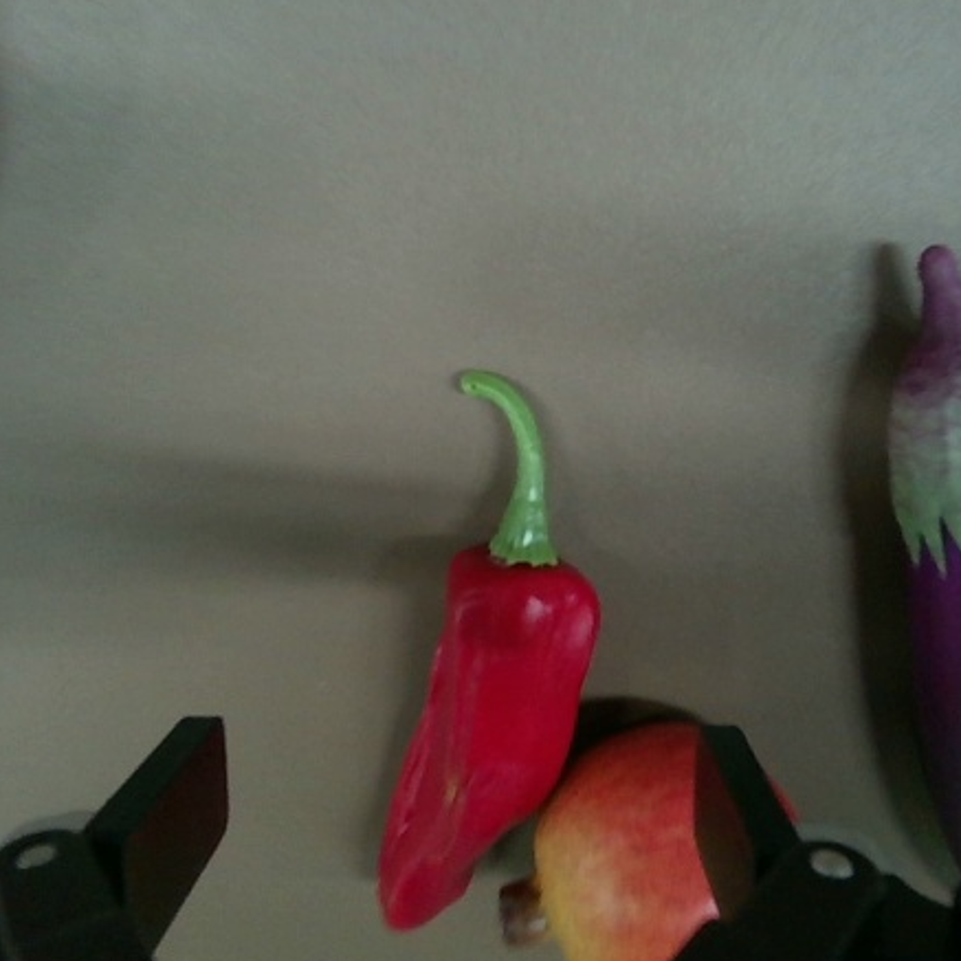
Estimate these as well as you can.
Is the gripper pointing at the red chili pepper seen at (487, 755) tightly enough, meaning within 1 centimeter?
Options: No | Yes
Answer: No
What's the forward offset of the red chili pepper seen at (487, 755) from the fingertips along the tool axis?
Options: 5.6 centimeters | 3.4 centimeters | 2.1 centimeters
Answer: 5.6 centimeters
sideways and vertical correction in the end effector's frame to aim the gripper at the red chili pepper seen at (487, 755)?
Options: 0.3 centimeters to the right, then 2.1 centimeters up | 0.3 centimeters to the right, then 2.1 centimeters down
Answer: 0.3 centimeters to the right, then 2.1 centimeters down
